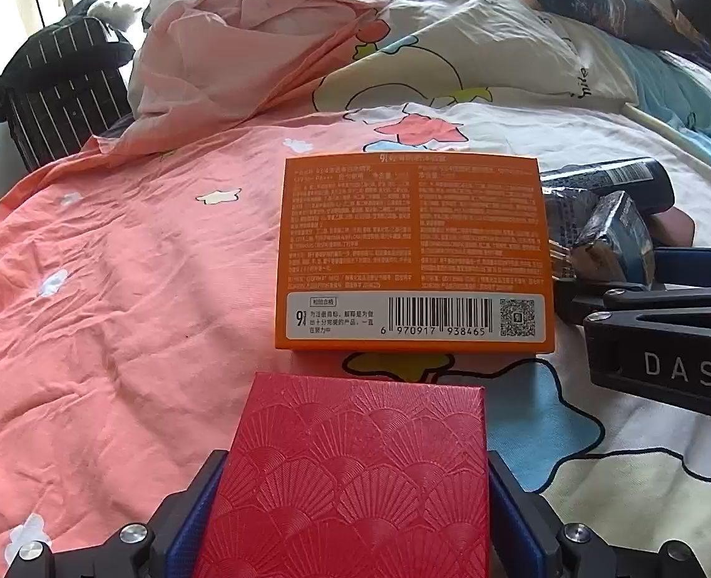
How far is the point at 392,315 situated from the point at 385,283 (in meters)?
0.011

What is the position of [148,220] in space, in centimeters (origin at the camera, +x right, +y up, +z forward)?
(-16.0, 6.0, 26.9)

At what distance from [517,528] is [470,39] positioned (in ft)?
1.644

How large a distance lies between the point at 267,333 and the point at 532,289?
107 mm

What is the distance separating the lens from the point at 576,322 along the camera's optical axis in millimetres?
137

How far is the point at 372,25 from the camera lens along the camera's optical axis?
0.423m

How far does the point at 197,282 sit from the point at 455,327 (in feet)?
0.445

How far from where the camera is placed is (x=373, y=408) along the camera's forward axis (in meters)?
0.096

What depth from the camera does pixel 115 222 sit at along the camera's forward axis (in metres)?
0.286

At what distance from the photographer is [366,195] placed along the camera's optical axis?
0.138m

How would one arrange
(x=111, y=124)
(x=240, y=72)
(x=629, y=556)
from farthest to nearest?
(x=111, y=124)
(x=240, y=72)
(x=629, y=556)

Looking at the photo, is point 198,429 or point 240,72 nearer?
point 198,429

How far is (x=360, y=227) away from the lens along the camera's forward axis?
5.36 inches

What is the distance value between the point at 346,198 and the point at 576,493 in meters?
0.130

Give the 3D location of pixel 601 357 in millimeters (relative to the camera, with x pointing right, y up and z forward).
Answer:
(72, -17, 94)

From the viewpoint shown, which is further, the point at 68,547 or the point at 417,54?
the point at 417,54

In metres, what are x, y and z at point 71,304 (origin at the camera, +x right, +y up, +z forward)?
(-0.188, -0.002, 0.206)

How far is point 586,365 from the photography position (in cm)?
13.2

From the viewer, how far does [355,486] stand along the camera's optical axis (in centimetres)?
8.0

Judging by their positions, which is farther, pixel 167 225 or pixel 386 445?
pixel 167 225

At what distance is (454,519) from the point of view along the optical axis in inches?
2.80

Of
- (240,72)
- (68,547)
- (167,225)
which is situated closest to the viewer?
(68,547)

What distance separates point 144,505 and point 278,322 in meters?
0.084
